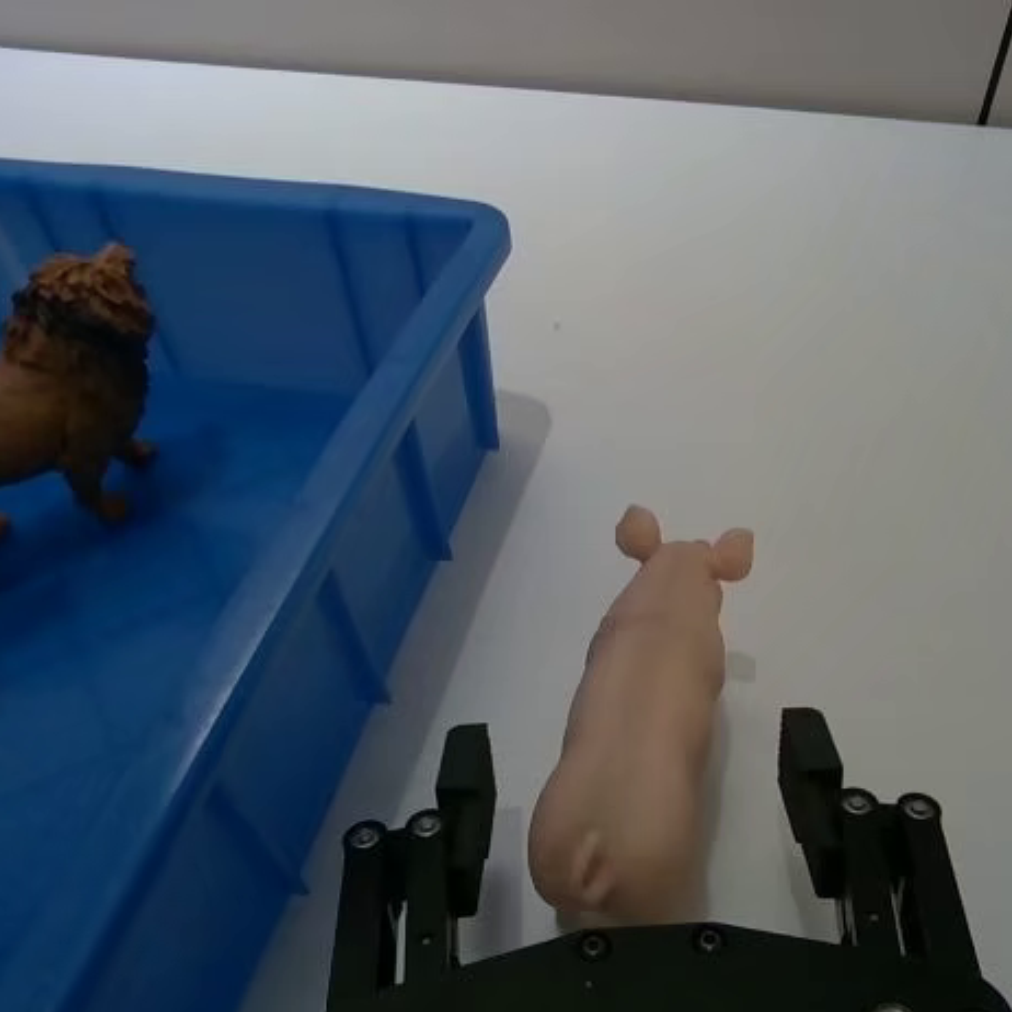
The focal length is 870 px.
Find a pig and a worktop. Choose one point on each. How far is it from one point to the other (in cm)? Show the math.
Pig: pixel (649, 660), depth ≈ 16.4 cm
Worktop: pixel (967, 395), depth ≈ 29.4 cm
Difference in the image plane ≈ 13.5 cm
Depth difference = 29.4 − 16.4 = 13.0 cm
Distance = √(difference in the image plane² + depth difference²) = √(13.5² + 13.0²) = 18.7 cm
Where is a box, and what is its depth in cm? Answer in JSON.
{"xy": [386, 570], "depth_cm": 20.3}
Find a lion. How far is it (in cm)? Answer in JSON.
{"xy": [47, 404], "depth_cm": 21.7}
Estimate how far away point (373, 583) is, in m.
0.196
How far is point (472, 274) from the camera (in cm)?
21.7
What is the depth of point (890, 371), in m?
0.303
